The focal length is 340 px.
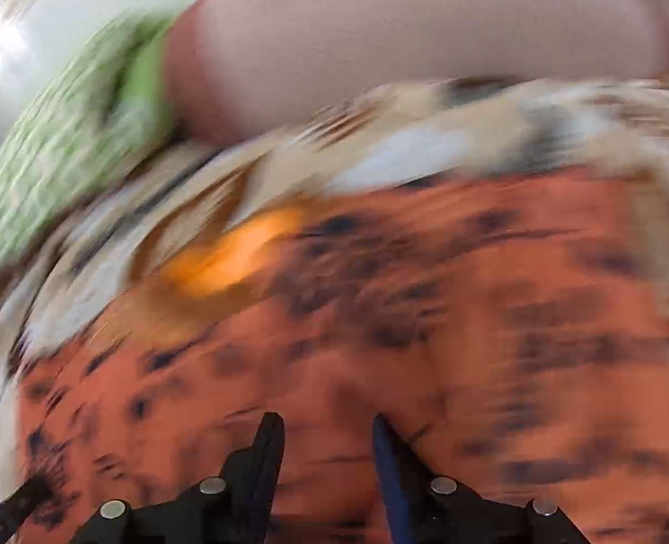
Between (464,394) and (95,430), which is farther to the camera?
(95,430)

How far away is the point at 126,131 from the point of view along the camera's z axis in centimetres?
30.3

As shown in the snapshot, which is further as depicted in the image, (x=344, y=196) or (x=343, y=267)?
(x=344, y=196)

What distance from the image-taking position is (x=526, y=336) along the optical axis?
123mm

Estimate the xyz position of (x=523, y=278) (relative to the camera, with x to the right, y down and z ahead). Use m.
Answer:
(0.087, 0.000, 0.141)

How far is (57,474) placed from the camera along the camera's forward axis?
13.9 centimetres

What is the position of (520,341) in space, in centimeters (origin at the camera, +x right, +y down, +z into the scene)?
(7.6, 2.6, 12.3)

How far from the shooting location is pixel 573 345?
0.113 meters

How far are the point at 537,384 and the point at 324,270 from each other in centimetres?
11.7

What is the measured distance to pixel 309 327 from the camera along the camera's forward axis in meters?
0.158

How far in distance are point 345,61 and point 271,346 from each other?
0.330 metres

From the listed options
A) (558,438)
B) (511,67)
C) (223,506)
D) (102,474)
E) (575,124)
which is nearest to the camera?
(223,506)

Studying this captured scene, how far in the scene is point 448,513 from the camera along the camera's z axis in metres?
0.058

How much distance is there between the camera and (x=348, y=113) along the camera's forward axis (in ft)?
1.049

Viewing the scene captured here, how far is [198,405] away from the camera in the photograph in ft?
0.483

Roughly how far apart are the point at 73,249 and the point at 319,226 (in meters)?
0.329

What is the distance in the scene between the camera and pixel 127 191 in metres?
0.346

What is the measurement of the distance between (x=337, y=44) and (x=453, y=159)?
0.216 m

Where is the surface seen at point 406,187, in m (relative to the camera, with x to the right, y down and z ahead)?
(0.045, -0.054, 0.208)

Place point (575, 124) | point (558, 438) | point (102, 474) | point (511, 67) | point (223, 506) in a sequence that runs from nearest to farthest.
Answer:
1. point (223, 506)
2. point (558, 438)
3. point (102, 474)
4. point (575, 124)
5. point (511, 67)

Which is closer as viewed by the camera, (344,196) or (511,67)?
(344,196)

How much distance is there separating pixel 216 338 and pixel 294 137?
23.0 centimetres

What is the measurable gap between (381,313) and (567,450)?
9.9 centimetres
